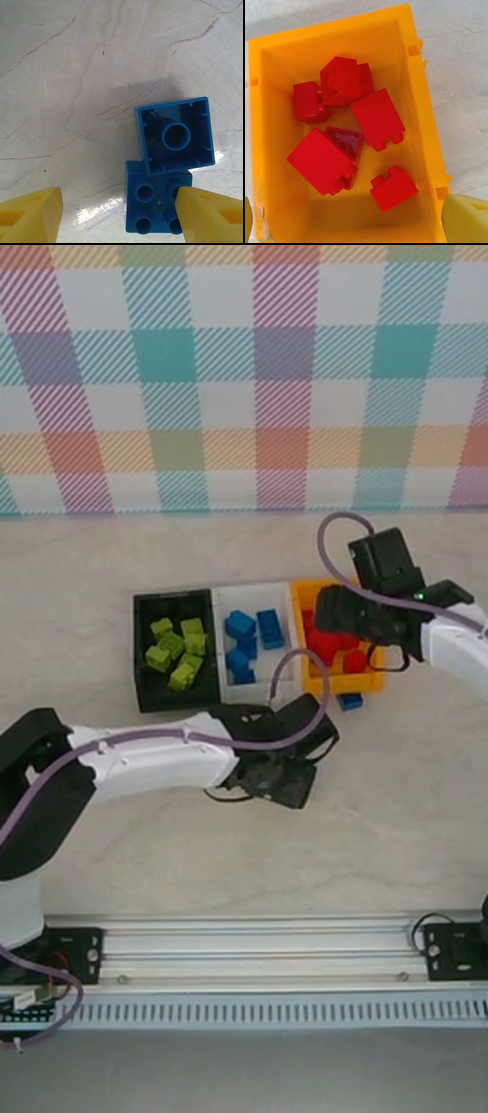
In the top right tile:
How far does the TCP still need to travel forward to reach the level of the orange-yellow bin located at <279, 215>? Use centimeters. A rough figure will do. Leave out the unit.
6
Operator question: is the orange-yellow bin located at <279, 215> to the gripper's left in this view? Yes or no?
Yes
